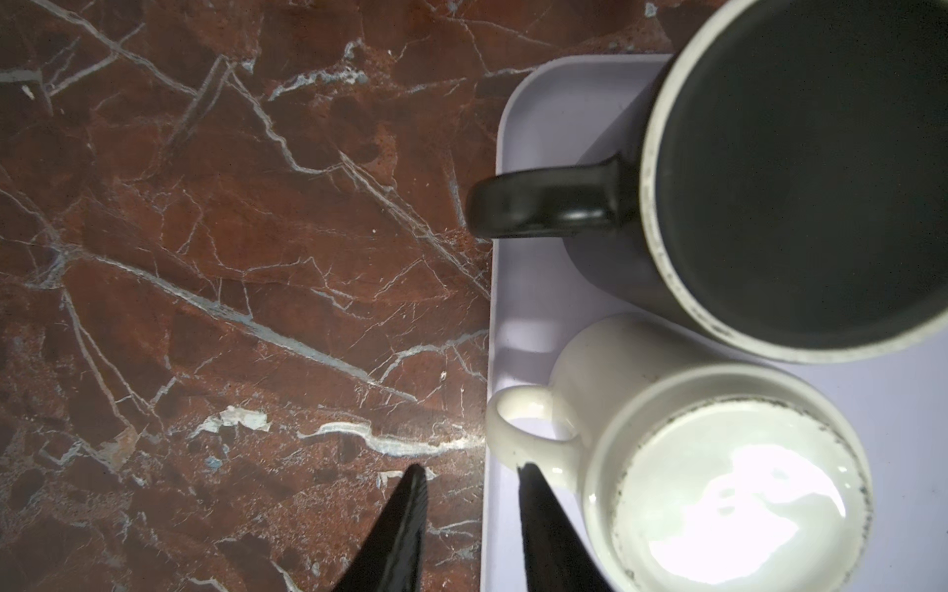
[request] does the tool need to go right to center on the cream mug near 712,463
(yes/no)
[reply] Yes.
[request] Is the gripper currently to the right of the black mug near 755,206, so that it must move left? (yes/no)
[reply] No.
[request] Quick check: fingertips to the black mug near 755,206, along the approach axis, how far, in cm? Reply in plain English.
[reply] The along-axis distance from the fingertips to the black mug near 755,206 works out to 1.1 cm.
